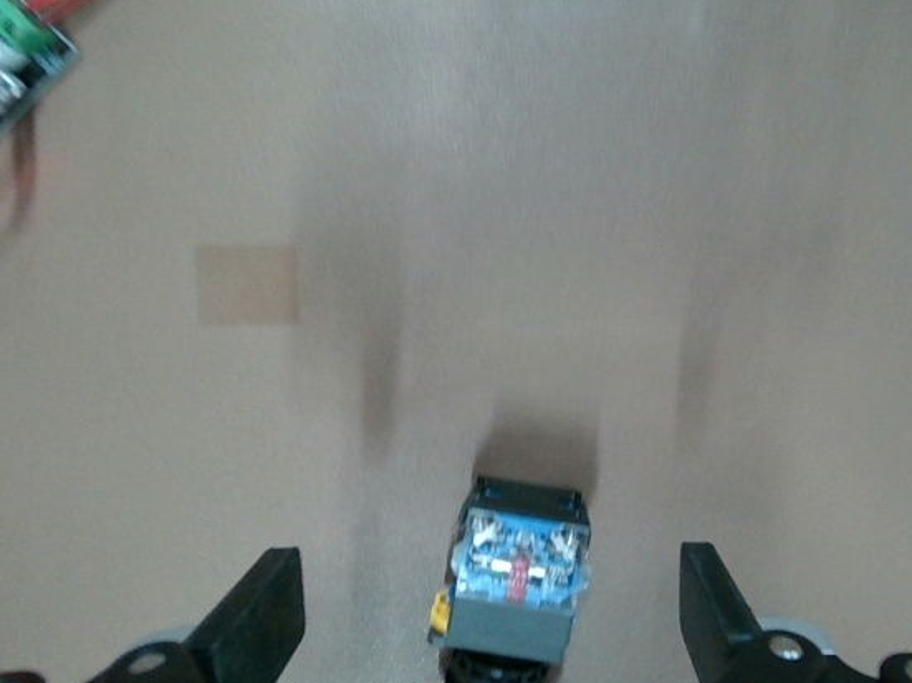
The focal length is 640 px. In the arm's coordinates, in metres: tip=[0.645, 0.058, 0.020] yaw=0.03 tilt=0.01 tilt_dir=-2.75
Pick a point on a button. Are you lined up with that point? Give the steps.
Button: at (515, 577)
Where the gripper would land: (495, 554)
Error right in the picture ≈ 0.006 m
Error up in the picture ≈ -0.006 m
Picture right, in the arm's axes = (cos(yaw), sin(yaw)) = (cos(0.03), sin(0.03)) = (1.000, 0.030)
Picture up, in the arm's axes = (-sin(yaw), cos(yaw)) = (-0.030, 1.000)
Move = error right · picture right + error up · picture up = 0.006 · (1.000, 0.030) + (-0.006) · (-0.030, 1.000) = (0.006, -0.006) m
Target = tip + move = (0.645, 0.058) + (0.006, -0.006) = (0.651, 0.052) m
Length of the move = √(0.006² + (-0.006)²) = 0.008 m
Lined up (within 0.02 m)? 0.008 < 0.02, so yes
